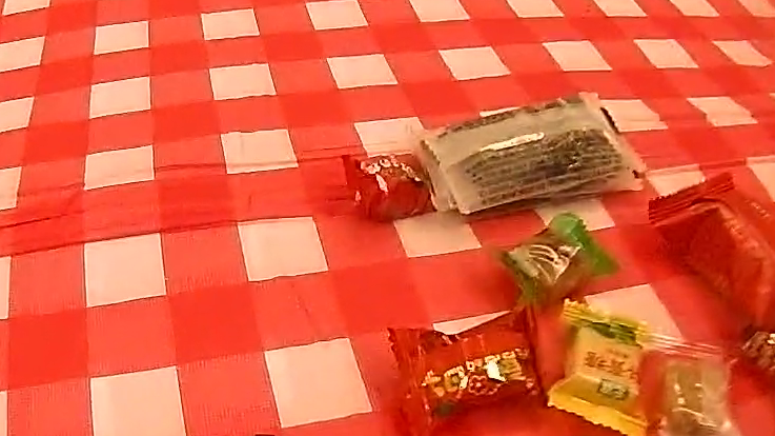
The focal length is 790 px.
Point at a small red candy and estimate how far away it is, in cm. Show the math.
Position in the image: (386, 182)
Edges: (347, 188), (430, 186)
Apparent size = sqrt((430 - 347)^2 + (188 - 186)^2) = 83 px
Actual size ≈ 2.9 cm
Depth = focal length * actual size / apparent size = 790 * 2.9 / 83 = 27.6 cm
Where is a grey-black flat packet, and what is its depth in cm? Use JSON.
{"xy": [526, 149], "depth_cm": 28.2}
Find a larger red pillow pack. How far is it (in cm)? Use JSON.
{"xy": [743, 250], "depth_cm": 25.2}
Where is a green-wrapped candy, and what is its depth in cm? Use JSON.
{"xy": [550, 259], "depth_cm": 25.4}
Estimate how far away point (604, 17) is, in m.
0.41
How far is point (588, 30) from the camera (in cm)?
39.7
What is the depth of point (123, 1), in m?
0.37
